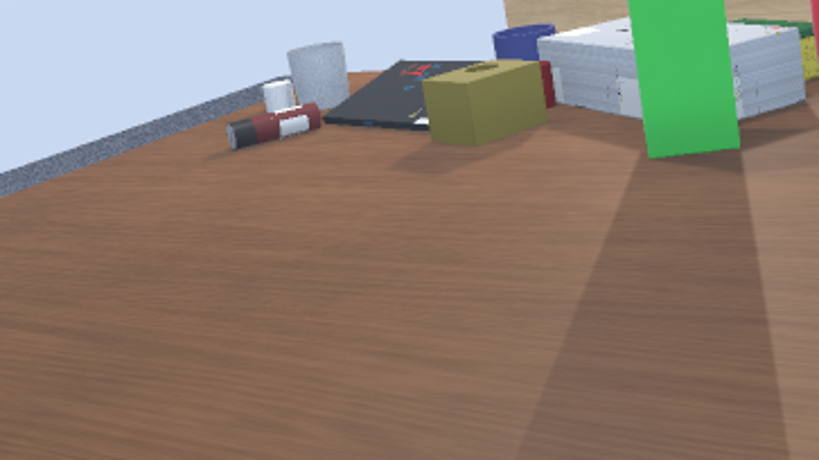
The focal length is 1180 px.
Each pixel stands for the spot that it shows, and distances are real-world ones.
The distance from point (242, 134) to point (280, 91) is 13.9 centimeters.
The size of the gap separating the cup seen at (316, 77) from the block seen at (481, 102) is 19.6 centimeters.
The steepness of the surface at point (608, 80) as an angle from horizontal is 90°.
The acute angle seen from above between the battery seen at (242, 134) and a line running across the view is 26°.
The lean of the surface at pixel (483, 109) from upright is 1°.
